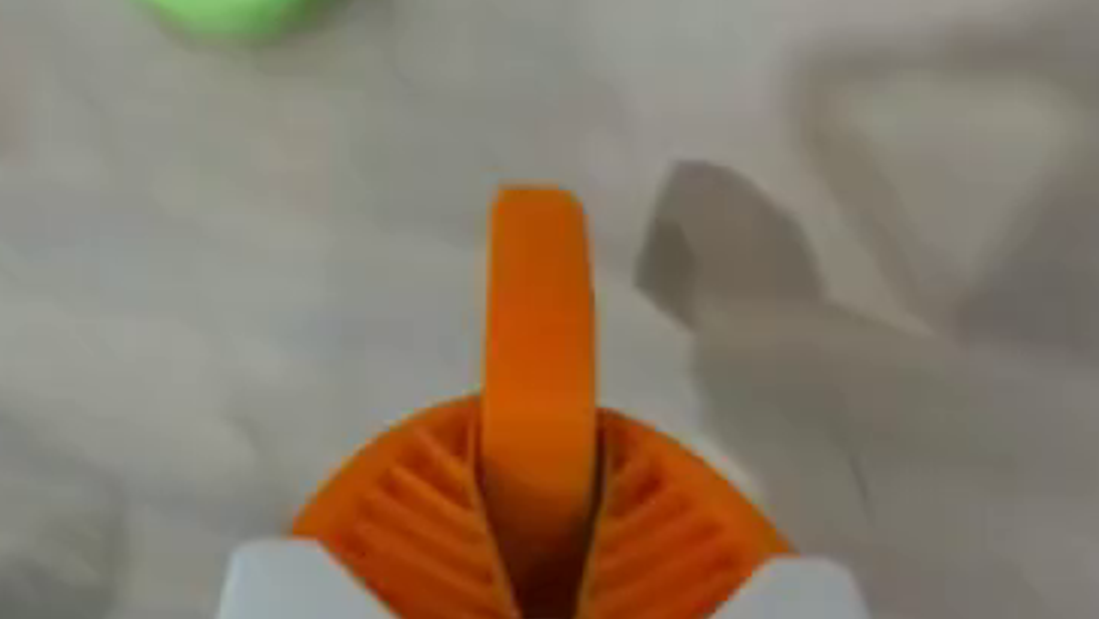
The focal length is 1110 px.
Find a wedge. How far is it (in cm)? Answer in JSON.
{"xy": [535, 357], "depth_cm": 18.5}
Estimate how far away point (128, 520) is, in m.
0.41
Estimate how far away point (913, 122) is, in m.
0.30
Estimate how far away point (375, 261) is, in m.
0.36
